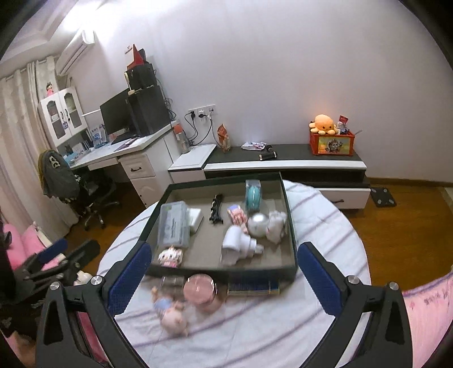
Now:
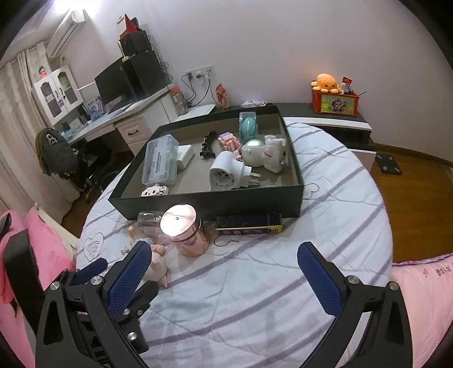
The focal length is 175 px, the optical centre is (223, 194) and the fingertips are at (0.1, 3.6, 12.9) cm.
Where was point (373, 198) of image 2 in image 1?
[358, 261]
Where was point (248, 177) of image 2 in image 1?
[253, 250]
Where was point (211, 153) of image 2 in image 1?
[220, 219]
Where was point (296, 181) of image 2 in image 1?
[292, 253]
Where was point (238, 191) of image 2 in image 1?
[246, 270]
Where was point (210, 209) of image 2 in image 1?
[222, 277]
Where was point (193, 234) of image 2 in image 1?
[209, 299]
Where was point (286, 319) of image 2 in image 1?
[281, 358]
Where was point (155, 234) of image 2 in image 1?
[174, 293]
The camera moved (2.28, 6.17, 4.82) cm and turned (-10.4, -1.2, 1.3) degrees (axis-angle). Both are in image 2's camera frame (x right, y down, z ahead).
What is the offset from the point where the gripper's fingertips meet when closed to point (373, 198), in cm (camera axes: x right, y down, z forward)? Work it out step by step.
In image 1: (358, 261)
Lens distortion: too large to triangulate
Estimated depth ≈ 17.9 cm
Right of the camera ≈ 21.3 cm
Down from the camera ≈ 0.7 cm
Offset = (right, down, depth) - fingertips = (21.3, 0.7, 17.9) - (0.1, 3.6, 12.9) = (21.2, -2.9, 5.0) cm
Between the fingers? no
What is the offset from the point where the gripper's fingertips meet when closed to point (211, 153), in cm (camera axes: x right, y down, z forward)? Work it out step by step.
In image 1: (220, 219)
Lens distortion: small
Corrected for the turn = (220, 219) rotated by (10.4, 1.2, -1.3) degrees = (224, 187)
Parallax in y = 187 - 153 = 34 px
Pixels from centre = 187 - 194 = -7 px
Depth = (focal length * move down - pixels from centre * move ahead) / parallax = (175 * 6.17 - (-7) * 4.82) / 34 = (1079.75 - (-33.74)) / 34 = 1113.49 / 34 = 32.7 cm
Right of the camera = (x - centre x) * depth / focal length = (211 - 223) * 32.7 / 175 = -2.2 cm
Down from the camera = (y - centre y) * depth / focal length = (153 - 194) * 32.7 / 175 = -7.7 cm
Offset = (right, down, depth) - fingertips = (-2.2, -7.7, 32.7) - (0.1, 3.6, 12.9) = (-2.3, -11.3, 19.8) cm
Between the fingers? no
